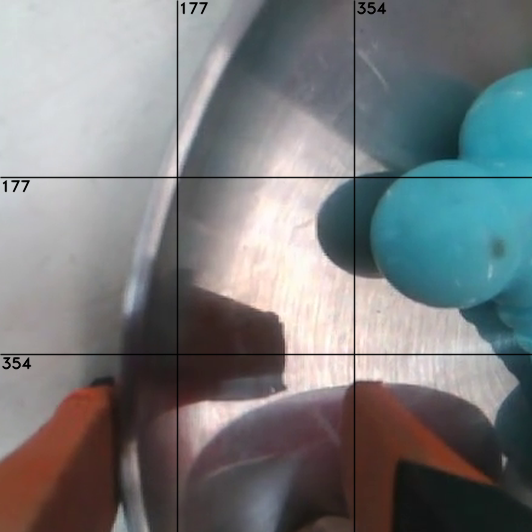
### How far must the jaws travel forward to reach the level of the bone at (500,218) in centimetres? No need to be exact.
about 1 centimetre

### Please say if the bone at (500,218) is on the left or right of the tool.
right

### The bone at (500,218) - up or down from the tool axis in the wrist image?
up

